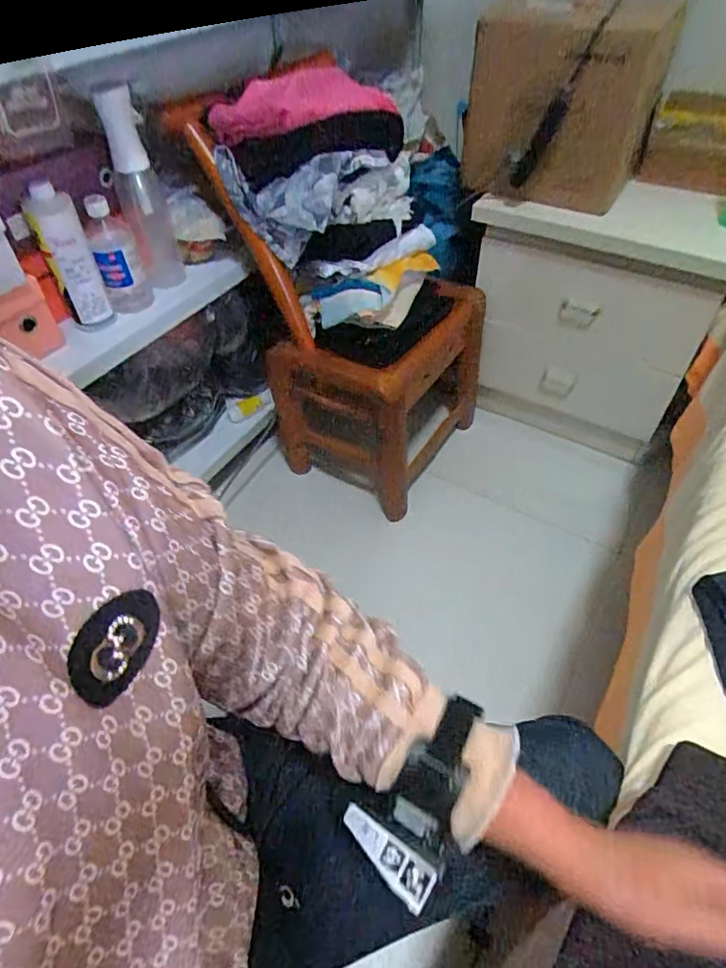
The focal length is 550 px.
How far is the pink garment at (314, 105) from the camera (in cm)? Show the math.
Edge pixels: (209, 125), (389, 93)
Real size: about 27.5 cm
Size in pixels = sqrt((389 - 209)^2 + (125 - 93)^2) = 183 px
Distance from the camera = focal length * real size / size in pixels = 550 * 27.5 / 183 = 82.7 cm
